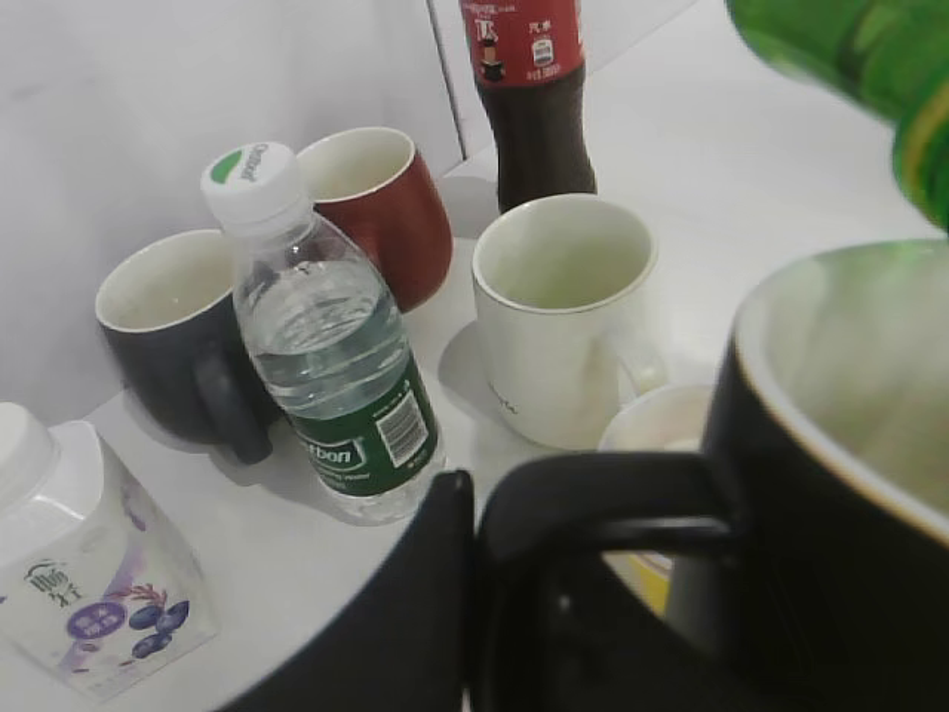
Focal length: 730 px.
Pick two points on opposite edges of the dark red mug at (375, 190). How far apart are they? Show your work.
Actual size ≈ 10.7 cm
Edges: (336, 134), (441, 284)
Size in pixels = sqrt((441 - 336)^2 + (284 - 134)^2) = 183 px
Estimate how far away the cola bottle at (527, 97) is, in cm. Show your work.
Actual size ≈ 5.4 cm
Edges: (483, 106), (584, 87)
Size in pixels = sqrt((584 - 483)^2 + (106 - 87)^2) = 103 px
Distance = focal length * actual size / size in pixels = 730 * 5.4 / 103 = 38.3 cm
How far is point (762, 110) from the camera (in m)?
0.52
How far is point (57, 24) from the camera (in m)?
0.34
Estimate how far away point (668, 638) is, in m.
0.07
